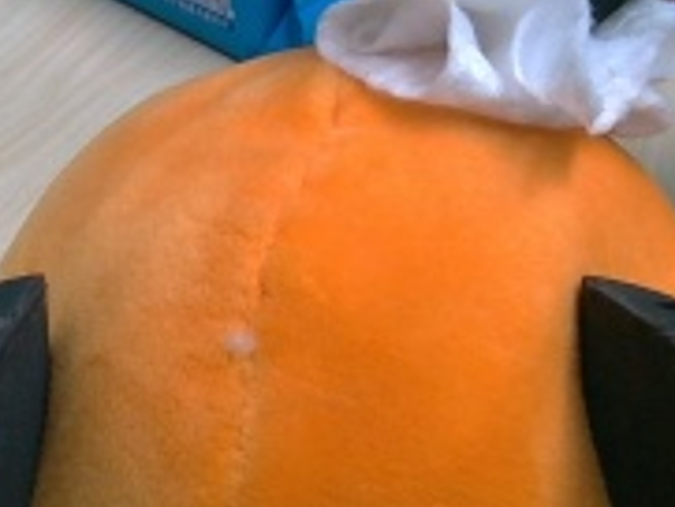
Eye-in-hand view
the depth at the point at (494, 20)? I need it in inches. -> Looks like 4.4in.
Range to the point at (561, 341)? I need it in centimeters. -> Around 9.2cm.
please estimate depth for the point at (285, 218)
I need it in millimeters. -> It's 87mm away.
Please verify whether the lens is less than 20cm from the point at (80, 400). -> yes
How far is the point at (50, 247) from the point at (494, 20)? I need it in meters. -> Roughly 0.067m.
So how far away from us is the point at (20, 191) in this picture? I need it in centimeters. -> It's 23.6cm away.
